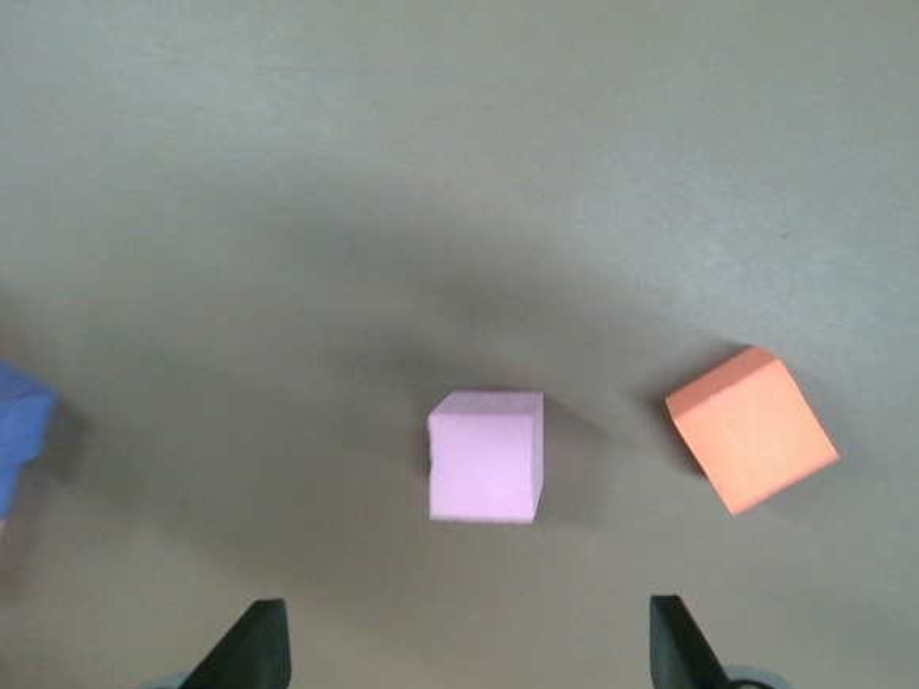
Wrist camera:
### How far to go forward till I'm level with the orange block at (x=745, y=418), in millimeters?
roughly 145 millimeters

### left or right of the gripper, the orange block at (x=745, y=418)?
right

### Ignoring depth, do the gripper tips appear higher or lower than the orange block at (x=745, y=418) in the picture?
lower

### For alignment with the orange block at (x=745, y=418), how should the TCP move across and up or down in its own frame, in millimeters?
right by 129 millimeters / up by 25 millimeters

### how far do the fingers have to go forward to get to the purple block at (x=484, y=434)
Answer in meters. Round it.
roughly 0.17 meters

